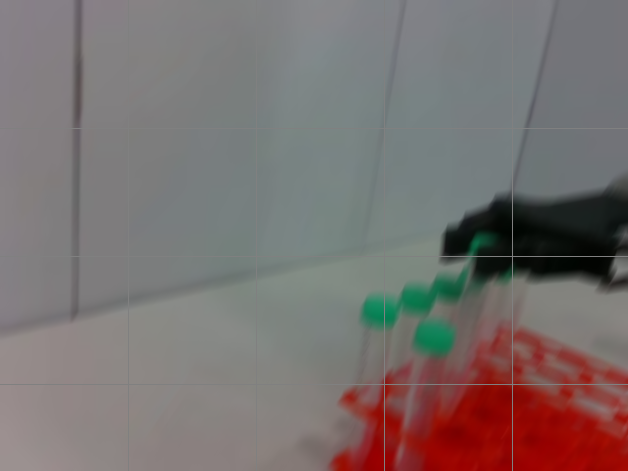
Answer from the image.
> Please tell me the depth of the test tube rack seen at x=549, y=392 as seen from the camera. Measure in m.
Approximately 0.416 m
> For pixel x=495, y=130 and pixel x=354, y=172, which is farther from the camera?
Pixel x=495, y=130
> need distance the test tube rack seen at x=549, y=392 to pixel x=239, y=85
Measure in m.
Approximately 0.380 m
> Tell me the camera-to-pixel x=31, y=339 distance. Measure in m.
Approximately 0.488 m
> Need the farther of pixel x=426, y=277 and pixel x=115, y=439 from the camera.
Pixel x=426, y=277
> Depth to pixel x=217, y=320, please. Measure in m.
Approximately 0.560 m
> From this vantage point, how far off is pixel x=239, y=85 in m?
Approximately 0.579 m
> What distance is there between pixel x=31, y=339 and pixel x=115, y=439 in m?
Approximately 0.150 m
